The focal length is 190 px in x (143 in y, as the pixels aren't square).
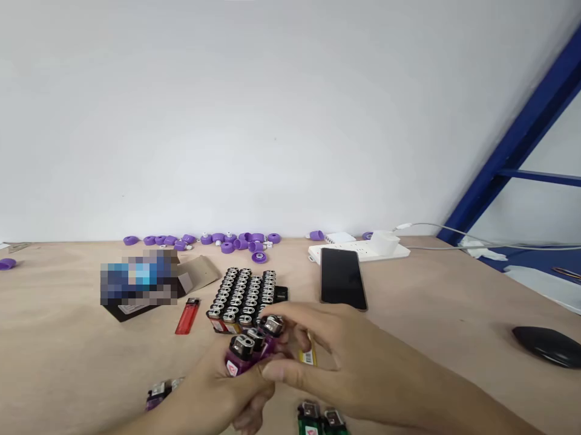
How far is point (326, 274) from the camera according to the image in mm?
423

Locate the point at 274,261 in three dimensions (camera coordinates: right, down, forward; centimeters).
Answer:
(-4.4, 15.0, 49.1)

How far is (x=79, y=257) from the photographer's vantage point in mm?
428

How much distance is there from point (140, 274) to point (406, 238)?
2.342 feet

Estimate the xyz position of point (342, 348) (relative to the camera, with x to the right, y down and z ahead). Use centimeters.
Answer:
(3.6, 12.9, 15.5)

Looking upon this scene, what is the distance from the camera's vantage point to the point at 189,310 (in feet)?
1.049

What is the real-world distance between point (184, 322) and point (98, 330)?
0.161 metres

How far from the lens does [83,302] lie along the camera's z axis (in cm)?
30.3

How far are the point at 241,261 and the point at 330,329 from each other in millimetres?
360

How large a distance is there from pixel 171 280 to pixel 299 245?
1.181 ft

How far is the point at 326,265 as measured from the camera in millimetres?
447

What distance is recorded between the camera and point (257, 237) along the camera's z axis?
1.813ft

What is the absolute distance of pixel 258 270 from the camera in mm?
448

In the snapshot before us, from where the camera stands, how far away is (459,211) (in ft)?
2.032

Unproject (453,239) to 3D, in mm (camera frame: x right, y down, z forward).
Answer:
(454, 85, 684)

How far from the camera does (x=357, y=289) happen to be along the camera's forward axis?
40.3 cm

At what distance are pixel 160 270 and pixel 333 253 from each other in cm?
38.6

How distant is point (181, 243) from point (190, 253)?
2.02 inches
